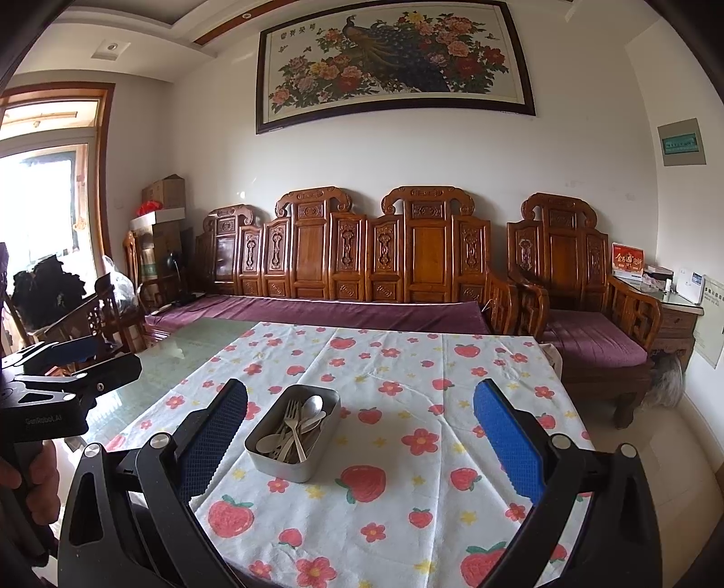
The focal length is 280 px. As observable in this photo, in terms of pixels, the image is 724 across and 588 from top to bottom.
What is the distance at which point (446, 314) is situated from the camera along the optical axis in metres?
1.310

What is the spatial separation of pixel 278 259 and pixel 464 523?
171.5 centimetres

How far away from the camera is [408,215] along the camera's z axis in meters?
1.485

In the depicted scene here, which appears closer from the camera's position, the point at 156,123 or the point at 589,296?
the point at 589,296

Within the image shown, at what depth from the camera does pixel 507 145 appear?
1.237 m

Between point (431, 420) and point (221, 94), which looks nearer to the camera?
point (431, 420)

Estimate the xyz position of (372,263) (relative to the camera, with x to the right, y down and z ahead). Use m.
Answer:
(0.066, -0.235, 1.571)

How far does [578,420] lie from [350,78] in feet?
6.403

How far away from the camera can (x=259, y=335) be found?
94.8 centimetres

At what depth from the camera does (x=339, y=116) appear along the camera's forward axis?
143.6cm

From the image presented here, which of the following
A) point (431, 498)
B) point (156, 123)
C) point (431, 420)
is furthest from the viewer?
point (156, 123)

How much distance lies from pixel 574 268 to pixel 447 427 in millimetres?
1352

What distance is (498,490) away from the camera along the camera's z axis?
0.332 meters

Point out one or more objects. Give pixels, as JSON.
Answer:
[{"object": "wood-framed window", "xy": [44, 190]}, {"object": "dark-framed peacock-and-peony painting", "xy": [393, 64]}]

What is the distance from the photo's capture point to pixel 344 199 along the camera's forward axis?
61.56 inches

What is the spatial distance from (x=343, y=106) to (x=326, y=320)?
4.226 ft

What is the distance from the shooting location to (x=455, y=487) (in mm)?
358

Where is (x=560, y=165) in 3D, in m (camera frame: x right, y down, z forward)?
(1.173, -0.818, 1.165)
